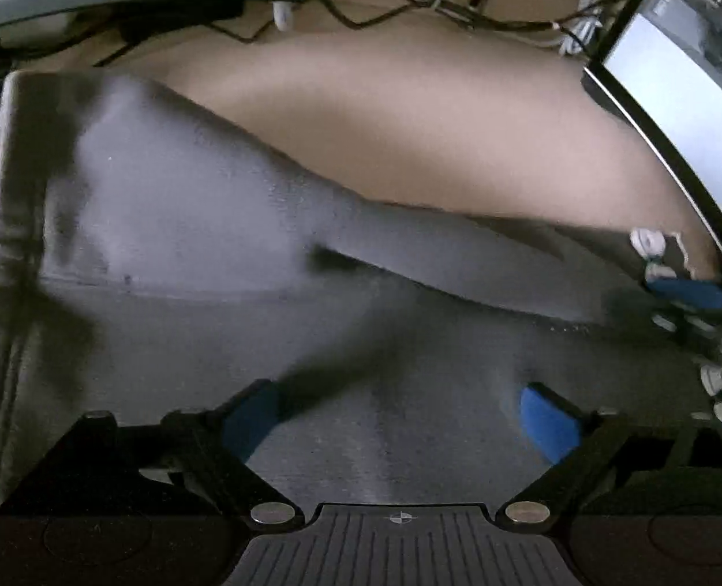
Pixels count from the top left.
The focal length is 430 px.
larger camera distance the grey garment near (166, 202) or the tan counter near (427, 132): tan counter
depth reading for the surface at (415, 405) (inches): 6.1
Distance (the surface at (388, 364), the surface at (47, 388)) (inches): 5.3
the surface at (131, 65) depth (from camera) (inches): 9.8
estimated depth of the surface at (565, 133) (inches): 13.1
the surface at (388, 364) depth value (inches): 6.4
